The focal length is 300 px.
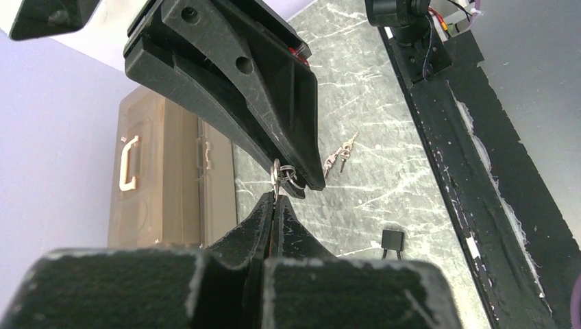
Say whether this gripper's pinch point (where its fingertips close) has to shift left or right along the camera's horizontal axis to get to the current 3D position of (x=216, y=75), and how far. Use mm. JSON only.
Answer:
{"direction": "left", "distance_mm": 36}

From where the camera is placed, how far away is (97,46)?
798 mm

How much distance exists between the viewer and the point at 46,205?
62.5 cm

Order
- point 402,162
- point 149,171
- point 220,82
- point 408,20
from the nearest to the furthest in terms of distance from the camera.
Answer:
1. point 220,82
2. point 408,20
3. point 402,162
4. point 149,171

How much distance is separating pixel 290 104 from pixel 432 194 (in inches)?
15.42

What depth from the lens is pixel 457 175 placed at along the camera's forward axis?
18.26 inches

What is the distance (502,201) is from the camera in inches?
16.60

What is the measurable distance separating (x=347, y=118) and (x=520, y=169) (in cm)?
30.1

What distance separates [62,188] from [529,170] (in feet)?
2.908

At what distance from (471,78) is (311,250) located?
1.722 ft

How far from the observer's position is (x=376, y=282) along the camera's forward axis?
32 mm

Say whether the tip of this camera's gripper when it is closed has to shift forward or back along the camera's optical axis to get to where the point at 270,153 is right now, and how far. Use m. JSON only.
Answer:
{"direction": "forward", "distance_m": 0.024}

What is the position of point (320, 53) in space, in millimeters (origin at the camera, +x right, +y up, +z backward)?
(71, 260, -683)

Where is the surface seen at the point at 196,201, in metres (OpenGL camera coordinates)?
(-0.199, -0.076, -0.634)

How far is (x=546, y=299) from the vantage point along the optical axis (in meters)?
0.372

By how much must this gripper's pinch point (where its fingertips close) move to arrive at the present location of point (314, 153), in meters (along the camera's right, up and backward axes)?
(0.021, 0.025, -0.028)

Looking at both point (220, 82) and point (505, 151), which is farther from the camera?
point (505, 151)

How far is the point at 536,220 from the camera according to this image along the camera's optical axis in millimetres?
395

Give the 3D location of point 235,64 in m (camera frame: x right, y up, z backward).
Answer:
(-0.028, 0.052, -0.150)

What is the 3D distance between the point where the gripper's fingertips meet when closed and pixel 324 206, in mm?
449

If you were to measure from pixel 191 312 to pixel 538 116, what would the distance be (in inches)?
21.30

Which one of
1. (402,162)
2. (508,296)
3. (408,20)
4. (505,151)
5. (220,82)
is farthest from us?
(402,162)

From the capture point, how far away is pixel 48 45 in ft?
2.420

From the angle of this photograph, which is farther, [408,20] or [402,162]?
[402,162]

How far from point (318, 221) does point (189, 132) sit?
13.97 inches

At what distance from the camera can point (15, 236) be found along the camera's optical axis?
569 mm
